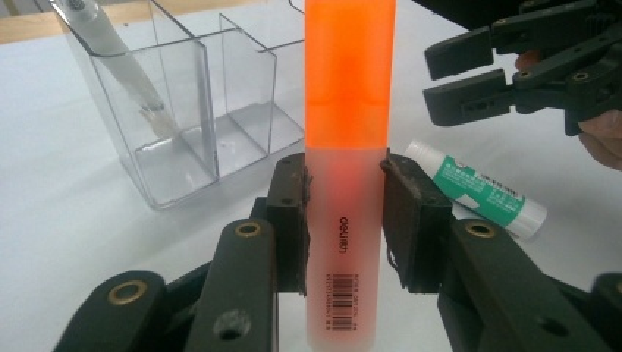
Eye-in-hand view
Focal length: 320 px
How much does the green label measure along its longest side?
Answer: Around 5.6 cm
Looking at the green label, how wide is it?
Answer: Around 2.3 cm
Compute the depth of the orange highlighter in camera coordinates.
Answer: Around 8.1 cm
